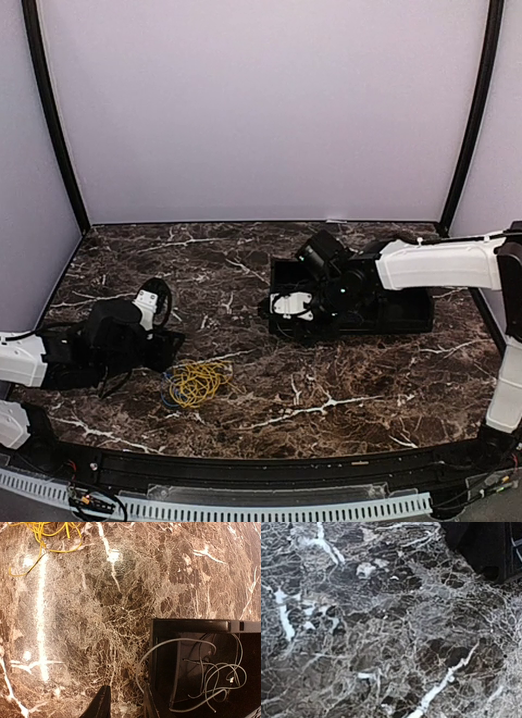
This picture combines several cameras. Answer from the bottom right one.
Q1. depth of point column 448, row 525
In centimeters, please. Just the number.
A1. 29

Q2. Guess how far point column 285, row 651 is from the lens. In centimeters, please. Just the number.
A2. 21

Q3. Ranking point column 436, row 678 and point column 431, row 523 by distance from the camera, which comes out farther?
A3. point column 431, row 523

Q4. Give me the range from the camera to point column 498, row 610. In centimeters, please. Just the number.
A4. 27

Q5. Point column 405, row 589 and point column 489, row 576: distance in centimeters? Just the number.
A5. 8

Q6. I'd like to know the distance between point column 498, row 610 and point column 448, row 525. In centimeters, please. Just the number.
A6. 8

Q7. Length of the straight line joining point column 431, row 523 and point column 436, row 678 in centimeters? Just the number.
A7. 14

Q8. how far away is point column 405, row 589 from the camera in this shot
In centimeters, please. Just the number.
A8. 26

